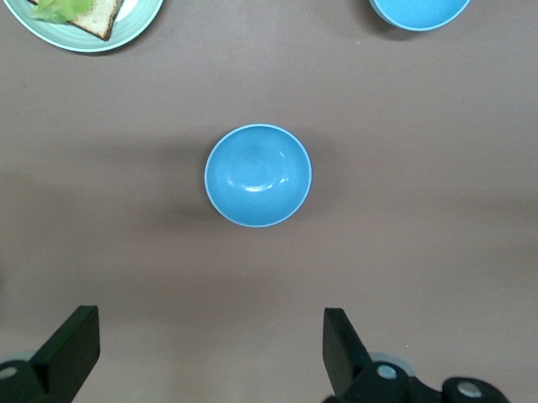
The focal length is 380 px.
To pick up the blue bowl at pixel (259,172), how wide is it across?
0.136 m

Tell me the distance from the camera to the blue bowl at pixel (259,172).
0.520 m

